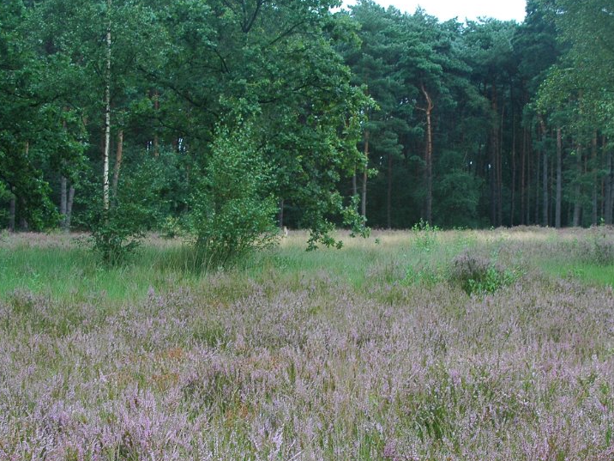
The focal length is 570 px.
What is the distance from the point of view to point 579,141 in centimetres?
3065

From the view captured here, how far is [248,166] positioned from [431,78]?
115 feet

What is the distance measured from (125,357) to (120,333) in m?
0.94

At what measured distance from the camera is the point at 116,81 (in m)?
13.4

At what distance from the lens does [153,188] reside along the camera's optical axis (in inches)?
499

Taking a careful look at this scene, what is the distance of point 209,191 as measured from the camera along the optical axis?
12529 millimetres

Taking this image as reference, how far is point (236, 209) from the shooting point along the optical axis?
37.9ft

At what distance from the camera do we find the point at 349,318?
619 cm

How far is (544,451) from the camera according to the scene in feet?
7.85

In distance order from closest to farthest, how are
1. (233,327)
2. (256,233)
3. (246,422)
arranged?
(246,422) < (233,327) < (256,233)

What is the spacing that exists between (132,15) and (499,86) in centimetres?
4396

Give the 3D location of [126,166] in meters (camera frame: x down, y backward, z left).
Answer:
(-1.45, -13.59, 4.16)

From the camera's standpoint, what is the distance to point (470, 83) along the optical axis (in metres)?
47.2

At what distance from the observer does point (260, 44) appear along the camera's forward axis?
15545mm

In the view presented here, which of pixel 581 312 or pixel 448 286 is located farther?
pixel 448 286

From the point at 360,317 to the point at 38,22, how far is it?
39.0ft

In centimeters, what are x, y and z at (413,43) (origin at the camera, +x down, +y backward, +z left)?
(-1402, -4389, -806)

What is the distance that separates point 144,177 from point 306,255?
451 centimetres

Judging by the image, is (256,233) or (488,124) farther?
(488,124)

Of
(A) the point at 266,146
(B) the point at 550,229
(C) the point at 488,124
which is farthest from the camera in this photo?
(C) the point at 488,124

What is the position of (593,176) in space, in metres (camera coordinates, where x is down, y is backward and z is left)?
(-3.87, -40.76, -20.59)

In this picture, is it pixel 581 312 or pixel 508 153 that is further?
pixel 508 153

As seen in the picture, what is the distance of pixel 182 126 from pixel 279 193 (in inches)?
131
